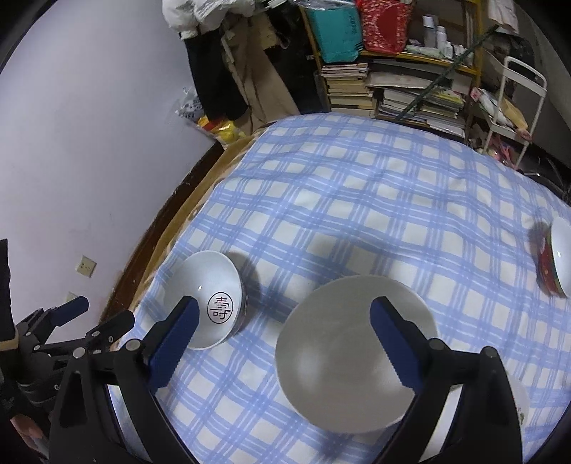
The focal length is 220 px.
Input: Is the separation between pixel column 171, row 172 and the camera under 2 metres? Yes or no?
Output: yes
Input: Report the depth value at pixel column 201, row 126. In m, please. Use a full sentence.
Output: From the viewpoint of this photo, pixel column 201, row 126 is 0.881 metres away.
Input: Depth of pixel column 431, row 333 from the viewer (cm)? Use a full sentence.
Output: Along the camera's viewing axis, pixel column 431, row 333 is 13.2 centimetres out.
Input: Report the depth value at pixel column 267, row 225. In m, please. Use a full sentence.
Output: The distance between the lens and pixel column 267, row 225 is 0.296 metres.
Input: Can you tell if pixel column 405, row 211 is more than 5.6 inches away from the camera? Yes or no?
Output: yes
